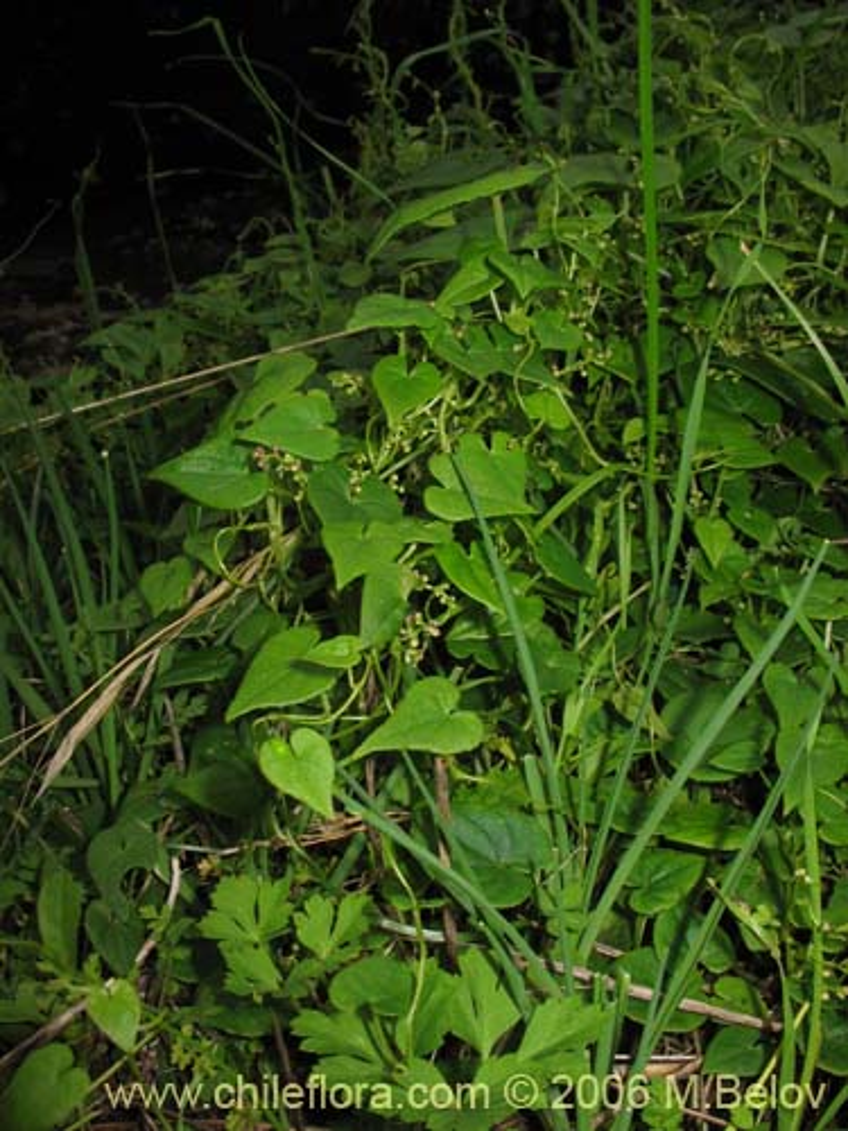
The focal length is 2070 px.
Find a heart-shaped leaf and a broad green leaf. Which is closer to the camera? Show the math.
Heart-shaped leaf: pixel (428, 722), depth ≈ 84.6 cm
Broad green leaf: pixel (455, 200), depth ≈ 95.8 cm
Compare the depths: 84.6 < 95.8
Closer: heart-shaped leaf
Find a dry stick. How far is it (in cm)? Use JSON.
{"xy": [611, 982], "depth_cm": 90.2}
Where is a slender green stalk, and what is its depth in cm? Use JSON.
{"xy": [534, 715], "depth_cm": 84.5}
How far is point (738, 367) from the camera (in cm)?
102.5
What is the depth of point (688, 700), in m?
0.949
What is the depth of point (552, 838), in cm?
91.7
